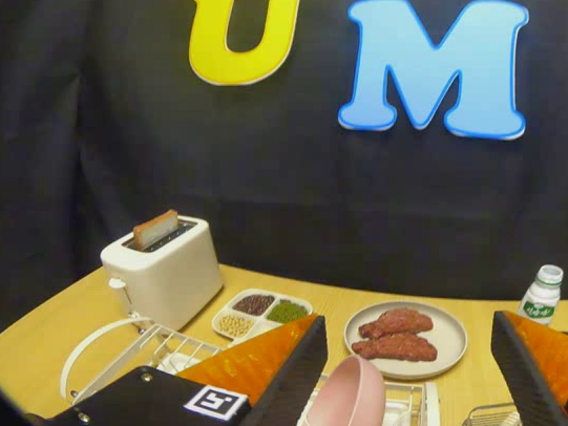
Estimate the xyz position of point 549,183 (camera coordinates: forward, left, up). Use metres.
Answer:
(0.504, -0.492, 0.058)

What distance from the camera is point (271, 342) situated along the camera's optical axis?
0.12 m

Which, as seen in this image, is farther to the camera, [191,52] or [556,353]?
[191,52]

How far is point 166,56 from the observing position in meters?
0.78

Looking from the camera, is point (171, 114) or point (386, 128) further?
point (171, 114)

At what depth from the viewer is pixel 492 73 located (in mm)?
495

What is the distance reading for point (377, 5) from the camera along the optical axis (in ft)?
1.81

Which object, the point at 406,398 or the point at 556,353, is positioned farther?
the point at 406,398

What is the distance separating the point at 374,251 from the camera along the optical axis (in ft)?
2.27

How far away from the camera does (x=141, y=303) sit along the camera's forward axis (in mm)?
514

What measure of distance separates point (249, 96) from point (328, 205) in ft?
1.04

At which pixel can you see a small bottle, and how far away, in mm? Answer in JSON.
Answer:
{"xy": [540, 293], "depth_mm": 352}

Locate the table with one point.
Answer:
[38,364]

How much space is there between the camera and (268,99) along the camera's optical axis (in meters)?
0.69

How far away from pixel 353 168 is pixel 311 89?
0.20 m

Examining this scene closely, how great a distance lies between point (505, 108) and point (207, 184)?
672 millimetres

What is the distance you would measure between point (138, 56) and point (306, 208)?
0.68 meters

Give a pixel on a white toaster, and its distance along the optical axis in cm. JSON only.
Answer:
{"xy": [162, 272], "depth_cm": 54.4}

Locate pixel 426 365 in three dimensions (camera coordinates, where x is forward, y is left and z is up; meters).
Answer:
(0.442, -0.189, -0.271)

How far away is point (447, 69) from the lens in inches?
20.87
